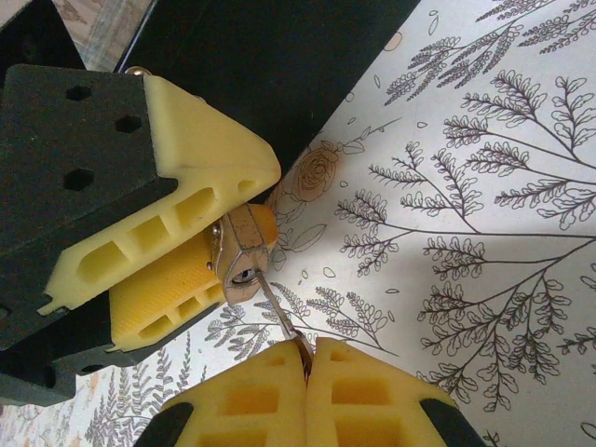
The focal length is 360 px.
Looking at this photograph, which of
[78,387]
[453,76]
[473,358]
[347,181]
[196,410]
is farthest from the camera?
[78,387]

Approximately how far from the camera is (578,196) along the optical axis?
0.090 m

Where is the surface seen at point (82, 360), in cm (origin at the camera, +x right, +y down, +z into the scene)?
(-6.4, 4.0, 10.6)

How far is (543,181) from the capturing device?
97 millimetres

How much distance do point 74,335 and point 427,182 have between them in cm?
11.8

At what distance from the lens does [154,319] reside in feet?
0.358

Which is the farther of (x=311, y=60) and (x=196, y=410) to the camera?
(x=311, y=60)

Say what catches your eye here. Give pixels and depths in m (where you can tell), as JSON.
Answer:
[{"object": "key", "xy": [284, 321]}, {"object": "padlock", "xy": [244, 256], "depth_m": 0.093}]

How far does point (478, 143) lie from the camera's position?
0.113 meters

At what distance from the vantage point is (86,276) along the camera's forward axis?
79 millimetres

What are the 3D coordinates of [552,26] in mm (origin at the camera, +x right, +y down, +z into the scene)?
(75, -59, 107)

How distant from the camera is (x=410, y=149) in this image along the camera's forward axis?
0.430 ft

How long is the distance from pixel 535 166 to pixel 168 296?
0.366 feet

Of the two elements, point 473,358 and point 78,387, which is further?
point 78,387

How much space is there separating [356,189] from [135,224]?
0.089 metres

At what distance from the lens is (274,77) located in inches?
5.81

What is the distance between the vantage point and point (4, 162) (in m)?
0.072

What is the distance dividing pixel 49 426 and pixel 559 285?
41.0 cm
